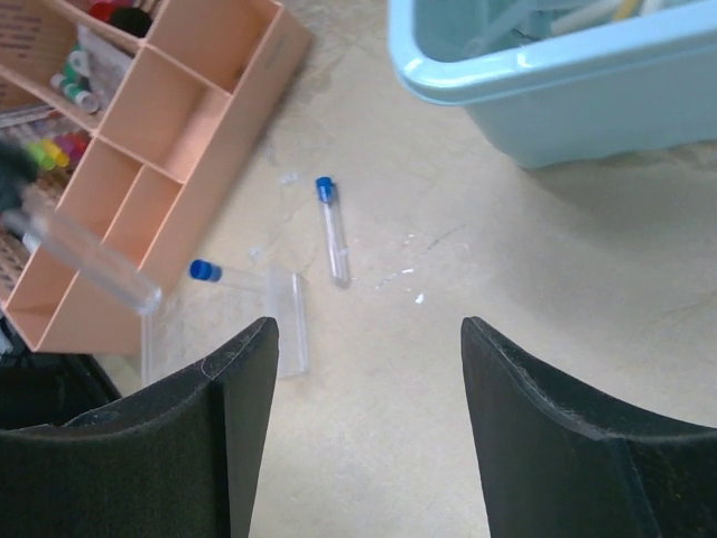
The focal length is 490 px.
Find the distance between the loose tube at (334, 235) and the teal bin at (652, 107).
A. 4 centimetres
B. 12 centimetres
C. 7 centimetres
D. 22 centimetres
D. 22 centimetres
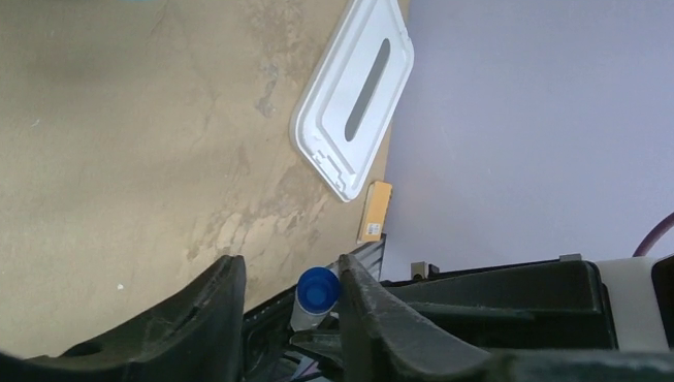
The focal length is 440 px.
Find the distance between point (227, 12) and the blue cap at (318, 288).
A. 34 centimetres
B. 53 centimetres
C. 22 centimetres
D. 84 centimetres
A. 34 centimetres
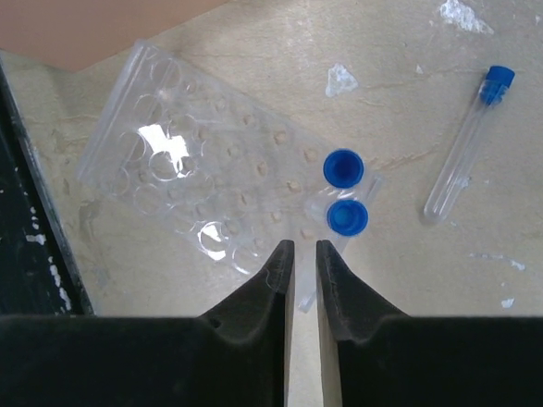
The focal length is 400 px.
Find the distance between point (80, 314) and point (73, 6).
A. 8 centimetres
B. 4 centimetres
C. 17 centimetres
C. 17 centimetres
